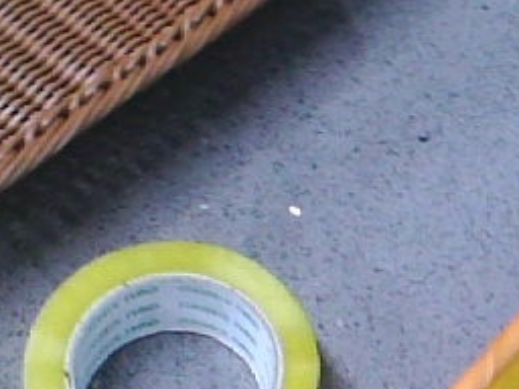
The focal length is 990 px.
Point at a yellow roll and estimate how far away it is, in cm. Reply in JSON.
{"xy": [171, 286], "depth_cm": 40.2}
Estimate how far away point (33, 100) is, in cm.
45.9
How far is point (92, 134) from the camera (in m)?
0.473
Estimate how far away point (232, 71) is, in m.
0.510
